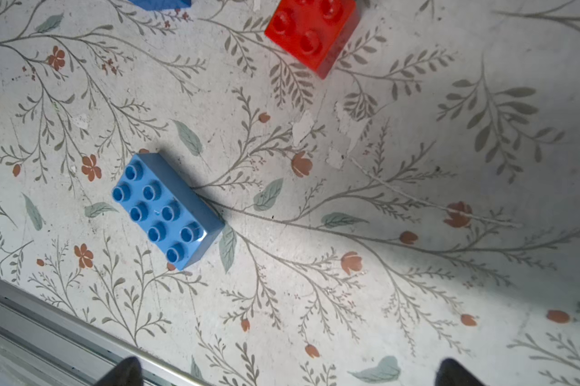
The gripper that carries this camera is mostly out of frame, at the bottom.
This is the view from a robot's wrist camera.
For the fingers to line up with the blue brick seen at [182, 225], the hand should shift 6.4 cm left.
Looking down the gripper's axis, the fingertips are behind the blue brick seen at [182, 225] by 8.8 cm.
